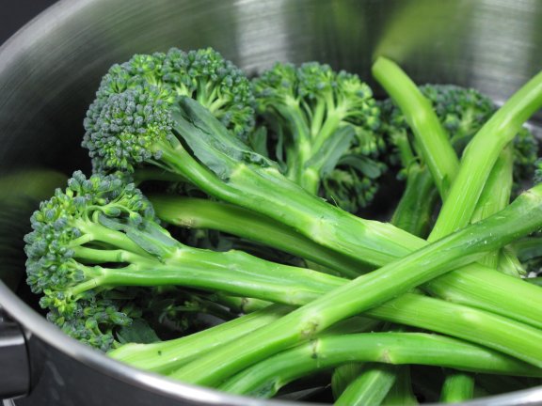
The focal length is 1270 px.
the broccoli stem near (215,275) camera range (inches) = 15.0
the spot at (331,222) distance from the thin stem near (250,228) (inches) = 1.2
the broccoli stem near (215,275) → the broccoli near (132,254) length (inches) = 1.0
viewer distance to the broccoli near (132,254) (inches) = 15.0
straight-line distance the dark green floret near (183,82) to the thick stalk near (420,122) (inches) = 3.4
